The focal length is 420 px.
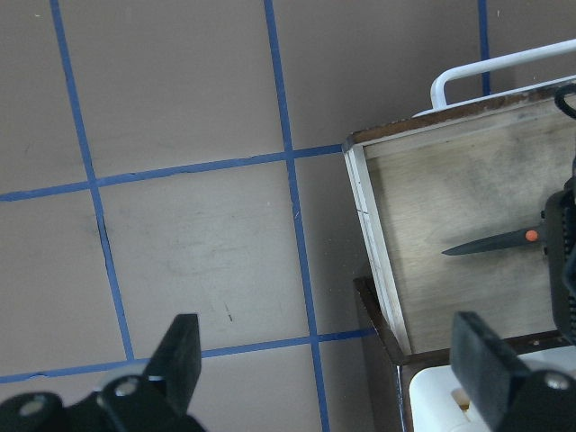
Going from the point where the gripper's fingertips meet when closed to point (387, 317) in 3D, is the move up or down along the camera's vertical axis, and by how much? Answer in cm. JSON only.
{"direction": "down", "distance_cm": 5.8}

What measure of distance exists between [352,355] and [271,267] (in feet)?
0.519

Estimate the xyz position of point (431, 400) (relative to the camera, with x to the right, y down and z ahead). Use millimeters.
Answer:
(94, 129, 290)

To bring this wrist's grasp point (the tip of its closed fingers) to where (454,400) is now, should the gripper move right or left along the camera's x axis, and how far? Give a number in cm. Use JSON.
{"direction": "right", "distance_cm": 9.6}

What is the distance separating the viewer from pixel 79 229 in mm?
517

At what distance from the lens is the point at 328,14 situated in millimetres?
479

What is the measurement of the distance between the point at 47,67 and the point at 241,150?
0.244m

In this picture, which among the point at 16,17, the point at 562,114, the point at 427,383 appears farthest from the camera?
the point at 16,17

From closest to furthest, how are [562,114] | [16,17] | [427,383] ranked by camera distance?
[427,383], [562,114], [16,17]

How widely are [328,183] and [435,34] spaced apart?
20.9cm

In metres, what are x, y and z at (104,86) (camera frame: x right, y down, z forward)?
(-0.222, -0.150, 0.490)

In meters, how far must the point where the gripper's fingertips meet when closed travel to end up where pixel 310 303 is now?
0.383

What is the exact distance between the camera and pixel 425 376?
311mm

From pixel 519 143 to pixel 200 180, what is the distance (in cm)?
34.6

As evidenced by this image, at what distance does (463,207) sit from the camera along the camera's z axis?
39.7 cm

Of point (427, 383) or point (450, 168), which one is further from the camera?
point (450, 168)

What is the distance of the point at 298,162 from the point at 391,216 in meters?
0.153

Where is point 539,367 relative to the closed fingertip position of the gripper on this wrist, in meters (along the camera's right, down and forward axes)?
(0.160, 0.068, 0.134)

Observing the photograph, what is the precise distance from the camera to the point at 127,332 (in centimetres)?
53.9

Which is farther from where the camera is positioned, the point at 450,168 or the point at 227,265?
the point at 227,265

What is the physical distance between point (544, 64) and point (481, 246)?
25.7 centimetres

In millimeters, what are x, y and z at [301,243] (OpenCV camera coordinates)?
(7, 35, 522)

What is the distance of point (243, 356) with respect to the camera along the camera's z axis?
1.791 ft

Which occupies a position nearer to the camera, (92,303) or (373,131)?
(373,131)

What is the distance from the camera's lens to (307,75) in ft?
1.606

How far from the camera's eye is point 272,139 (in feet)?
1.644

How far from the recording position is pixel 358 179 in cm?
36.1
